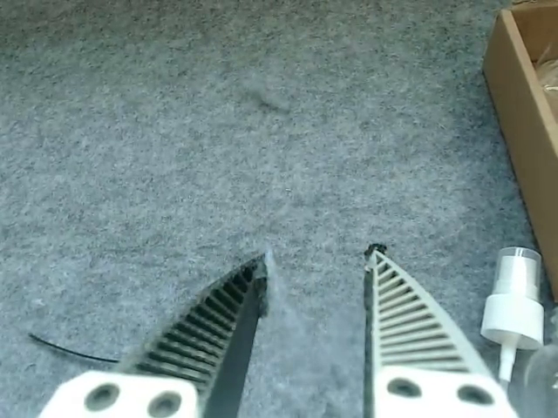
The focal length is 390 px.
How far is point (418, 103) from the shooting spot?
24.1 cm

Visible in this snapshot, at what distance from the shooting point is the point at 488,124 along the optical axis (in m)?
0.227

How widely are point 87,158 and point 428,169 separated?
0.213 m

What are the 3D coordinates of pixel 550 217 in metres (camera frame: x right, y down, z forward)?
(0.120, 0.004, 0.174)

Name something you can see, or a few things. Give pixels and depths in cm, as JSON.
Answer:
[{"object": "cardboard box", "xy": [523, 114], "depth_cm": 19.2}]

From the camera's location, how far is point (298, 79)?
26.4 centimetres

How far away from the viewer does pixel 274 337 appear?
0.192 meters

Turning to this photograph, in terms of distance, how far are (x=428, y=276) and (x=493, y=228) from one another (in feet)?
0.139

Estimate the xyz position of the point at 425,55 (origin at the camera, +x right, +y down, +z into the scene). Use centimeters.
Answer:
(9.6, -10.0, 25.7)

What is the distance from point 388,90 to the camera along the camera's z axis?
249mm

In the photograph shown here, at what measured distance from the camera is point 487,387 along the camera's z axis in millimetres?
71

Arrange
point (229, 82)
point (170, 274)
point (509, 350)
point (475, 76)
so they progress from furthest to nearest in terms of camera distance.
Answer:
1. point (229, 82)
2. point (475, 76)
3. point (170, 274)
4. point (509, 350)

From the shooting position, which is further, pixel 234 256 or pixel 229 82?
pixel 229 82

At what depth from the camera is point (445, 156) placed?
22.2 cm

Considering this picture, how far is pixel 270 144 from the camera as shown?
9.58 inches

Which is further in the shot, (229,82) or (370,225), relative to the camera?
(229,82)

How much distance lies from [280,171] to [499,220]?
119 millimetres

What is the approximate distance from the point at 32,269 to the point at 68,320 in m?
0.042
